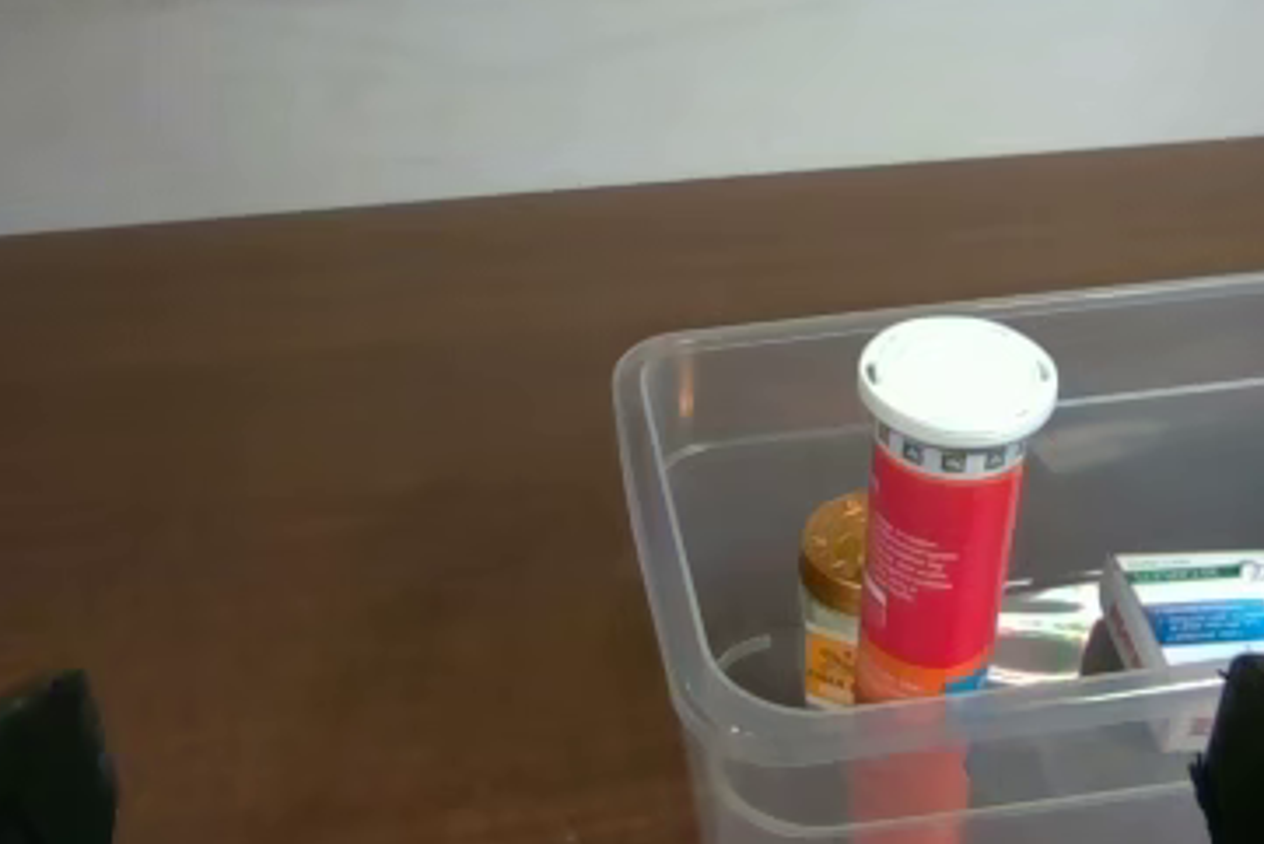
<question>Which way does the white cap @ <957, 376> travel if it's shoved outward, away from the photo's middle, left or right?</question>
<answer>right</answer>
<question>A crop window starts centred on the image; to move it farther from the white cap @ <957, 376>, should it slide right or left?</question>
<answer>left</answer>
